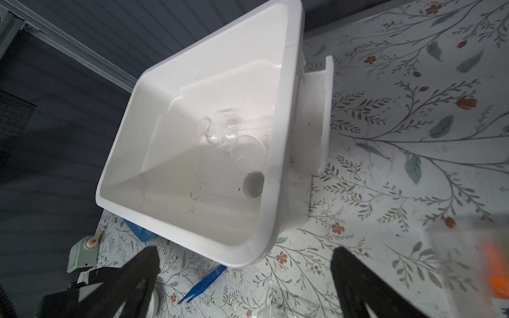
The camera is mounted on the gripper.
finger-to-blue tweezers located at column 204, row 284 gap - 28.0cm
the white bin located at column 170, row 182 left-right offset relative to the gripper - 15.6cm left
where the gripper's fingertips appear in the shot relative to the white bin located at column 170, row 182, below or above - below
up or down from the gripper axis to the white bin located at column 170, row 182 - down
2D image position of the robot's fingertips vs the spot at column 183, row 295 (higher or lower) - higher
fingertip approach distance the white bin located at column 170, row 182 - 25.8cm
